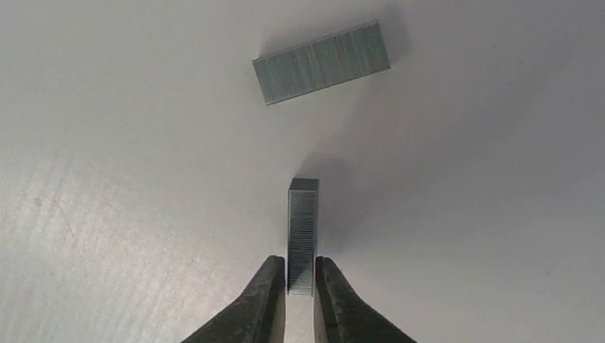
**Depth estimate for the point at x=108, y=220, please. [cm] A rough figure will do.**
16 cm

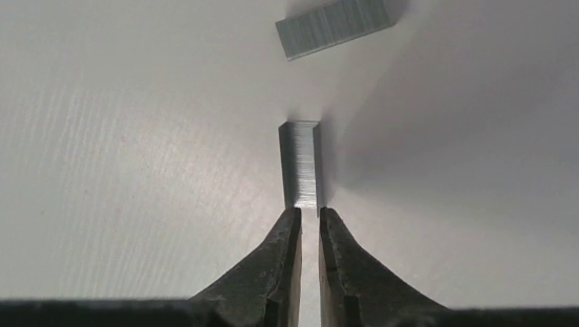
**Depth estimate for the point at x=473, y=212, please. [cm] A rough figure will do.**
15 cm

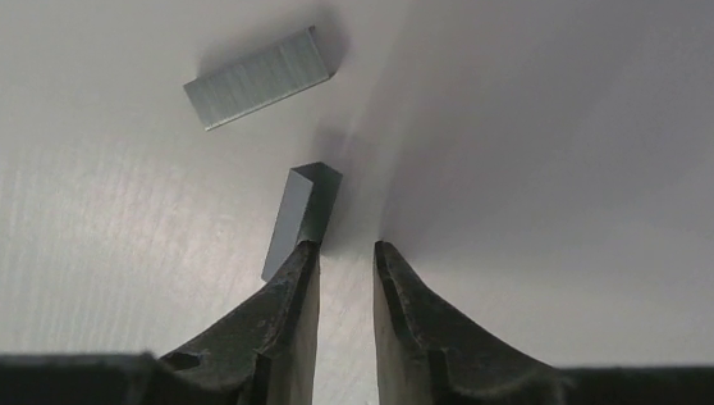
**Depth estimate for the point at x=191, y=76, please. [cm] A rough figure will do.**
14 cm

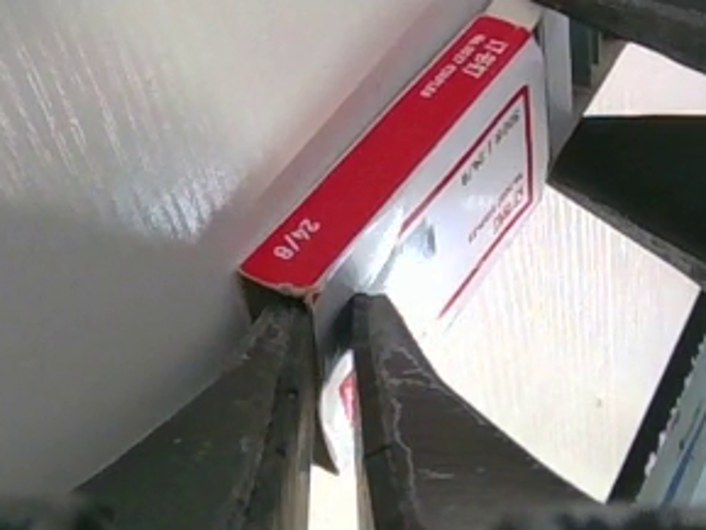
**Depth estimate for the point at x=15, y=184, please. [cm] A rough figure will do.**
10 cm

